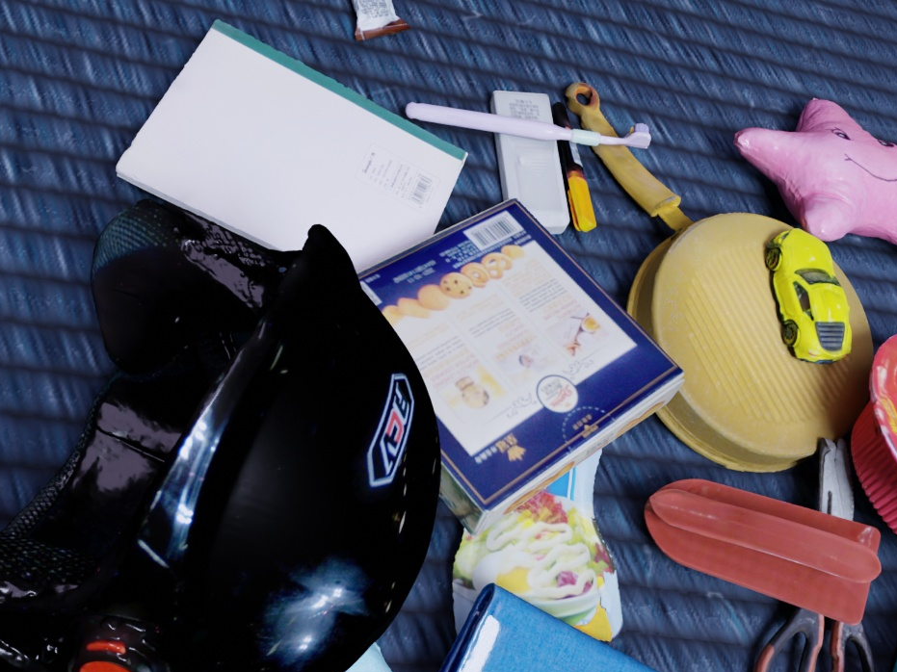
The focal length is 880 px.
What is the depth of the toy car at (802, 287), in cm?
64.5
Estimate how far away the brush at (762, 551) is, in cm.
56.9
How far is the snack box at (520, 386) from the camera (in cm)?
58.3
